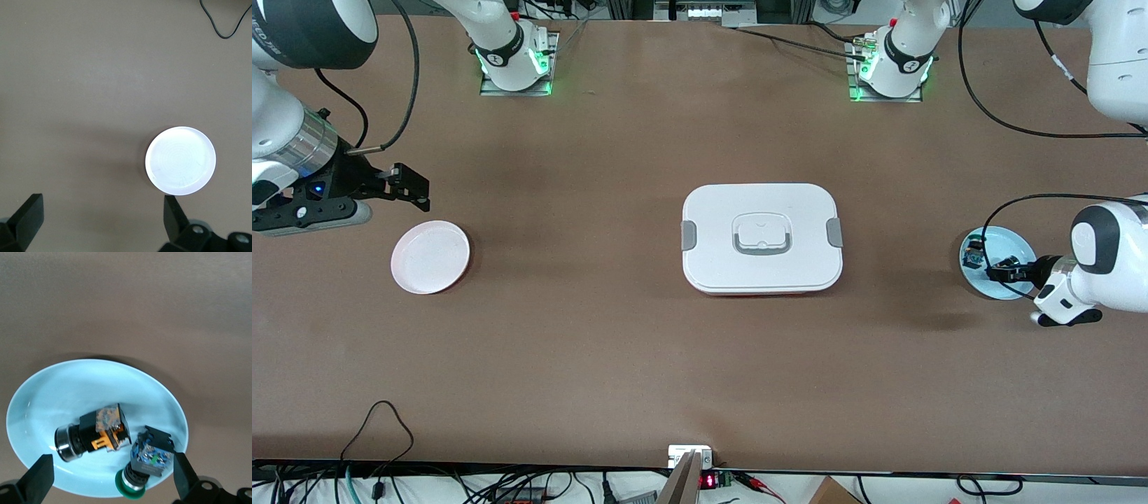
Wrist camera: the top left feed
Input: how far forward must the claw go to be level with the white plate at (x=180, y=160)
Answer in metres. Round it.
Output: About 0.38 meters
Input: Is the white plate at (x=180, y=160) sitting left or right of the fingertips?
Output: Right
